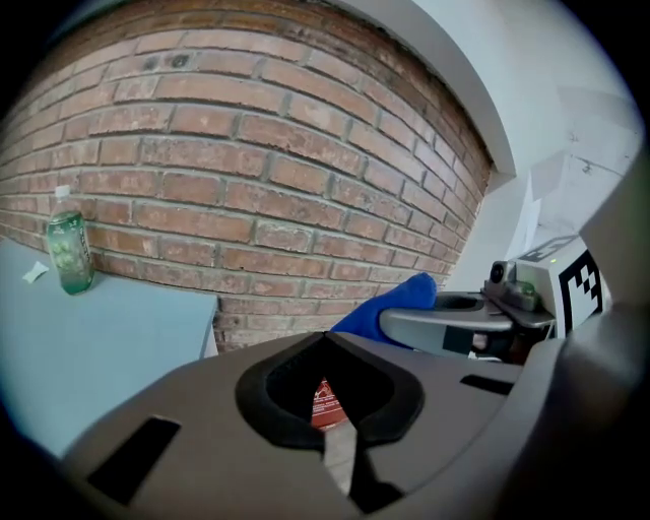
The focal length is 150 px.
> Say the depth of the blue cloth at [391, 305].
roughly 13.0 centimeters
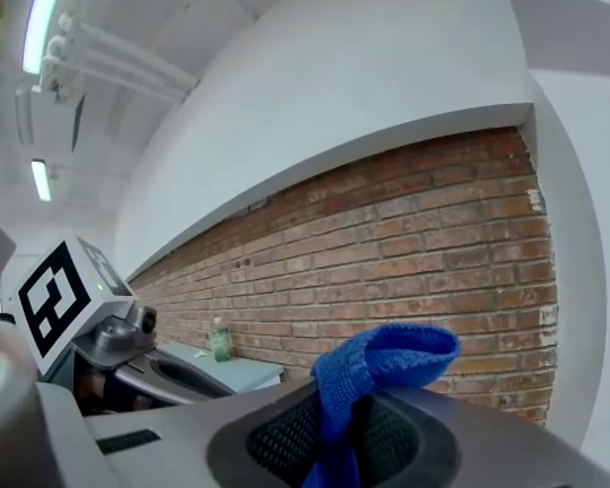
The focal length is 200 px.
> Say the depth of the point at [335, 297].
roughly 62.6 centimeters
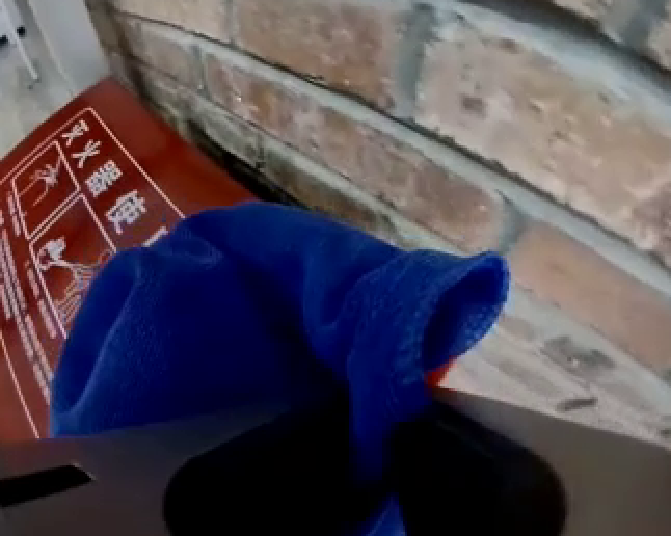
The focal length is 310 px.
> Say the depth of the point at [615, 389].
roughly 15.2 centimeters
